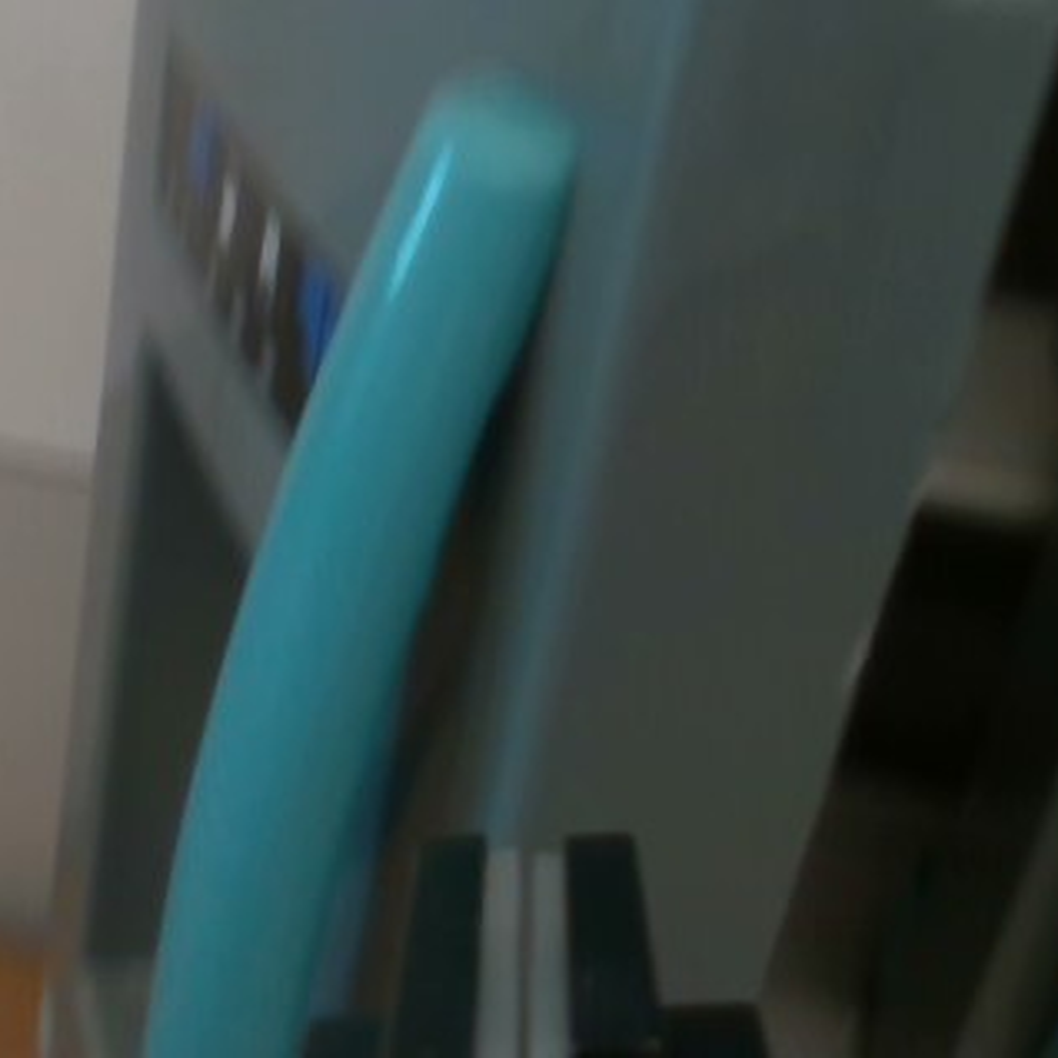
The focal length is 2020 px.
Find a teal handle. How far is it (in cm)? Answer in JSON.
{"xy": [467, 234], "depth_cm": 20.6}
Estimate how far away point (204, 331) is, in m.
0.320
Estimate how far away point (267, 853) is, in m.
0.228
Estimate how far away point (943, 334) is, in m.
0.217
